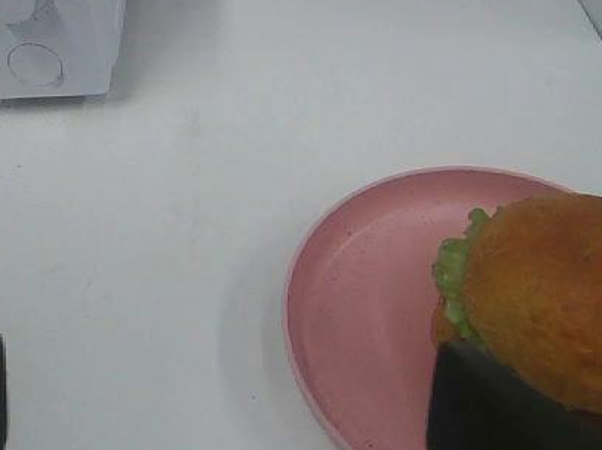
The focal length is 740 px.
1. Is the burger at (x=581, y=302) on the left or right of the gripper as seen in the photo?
right
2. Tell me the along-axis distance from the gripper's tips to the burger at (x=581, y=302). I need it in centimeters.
15.6 cm
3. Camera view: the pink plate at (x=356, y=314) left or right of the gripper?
right
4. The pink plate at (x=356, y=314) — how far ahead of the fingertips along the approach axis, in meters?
0.248 m
